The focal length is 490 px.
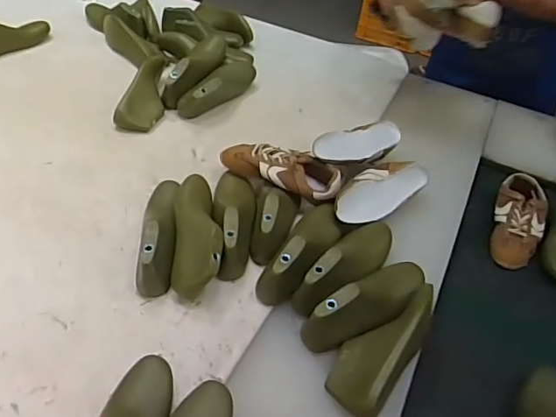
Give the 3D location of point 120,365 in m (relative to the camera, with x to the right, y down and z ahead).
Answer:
(-0.223, 0.222, 0.686)

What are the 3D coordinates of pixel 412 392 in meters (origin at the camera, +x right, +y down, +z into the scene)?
(0.188, 0.257, 0.695)

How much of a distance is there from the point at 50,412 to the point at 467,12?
0.998 m

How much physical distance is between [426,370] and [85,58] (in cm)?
111.8

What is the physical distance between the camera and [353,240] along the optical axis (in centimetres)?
87.6

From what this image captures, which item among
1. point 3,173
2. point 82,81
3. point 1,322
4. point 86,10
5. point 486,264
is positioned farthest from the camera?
point 86,10

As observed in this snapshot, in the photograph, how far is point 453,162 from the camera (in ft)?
3.361

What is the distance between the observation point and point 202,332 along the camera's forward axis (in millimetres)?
736

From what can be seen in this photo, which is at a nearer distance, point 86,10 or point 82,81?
point 82,81

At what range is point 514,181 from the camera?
1102 mm

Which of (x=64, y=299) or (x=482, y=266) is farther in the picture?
(x=482, y=266)

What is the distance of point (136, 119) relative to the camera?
106.6cm

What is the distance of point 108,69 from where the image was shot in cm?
125.6

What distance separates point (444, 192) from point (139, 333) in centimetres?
63.1

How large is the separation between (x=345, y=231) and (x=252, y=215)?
0.170m

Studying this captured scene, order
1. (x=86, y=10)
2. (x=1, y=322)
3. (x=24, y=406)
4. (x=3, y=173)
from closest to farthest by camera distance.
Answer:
1. (x=24, y=406)
2. (x=1, y=322)
3. (x=3, y=173)
4. (x=86, y=10)

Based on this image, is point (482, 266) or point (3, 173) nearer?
point (3, 173)

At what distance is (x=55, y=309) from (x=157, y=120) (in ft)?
1.665

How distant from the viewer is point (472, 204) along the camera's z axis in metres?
1.075

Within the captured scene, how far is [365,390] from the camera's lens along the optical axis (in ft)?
2.179

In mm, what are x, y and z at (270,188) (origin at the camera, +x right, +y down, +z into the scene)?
(-15, -37, 920)

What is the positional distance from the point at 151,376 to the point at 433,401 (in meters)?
0.391

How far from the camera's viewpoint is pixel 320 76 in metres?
1.339
